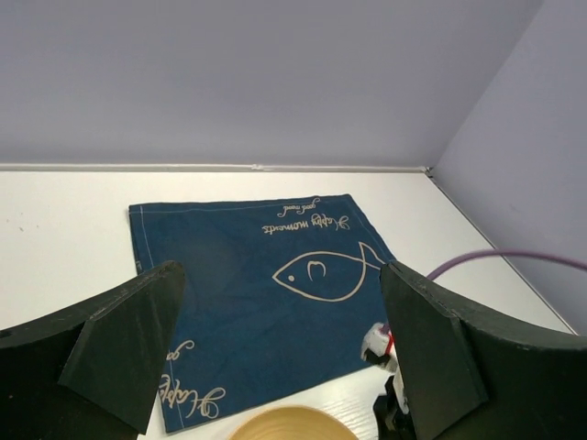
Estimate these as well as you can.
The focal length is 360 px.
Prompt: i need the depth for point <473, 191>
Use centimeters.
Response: around 94.8 centimeters

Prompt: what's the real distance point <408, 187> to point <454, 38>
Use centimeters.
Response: around 35.0 centimeters

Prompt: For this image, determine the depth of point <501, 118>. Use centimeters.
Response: around 86.9 centimeters

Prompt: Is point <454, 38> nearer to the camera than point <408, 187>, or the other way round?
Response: point <454, 38>

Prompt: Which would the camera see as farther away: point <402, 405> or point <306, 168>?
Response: point <306, 168>

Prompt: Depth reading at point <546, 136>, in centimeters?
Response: around 78.1 centimeters

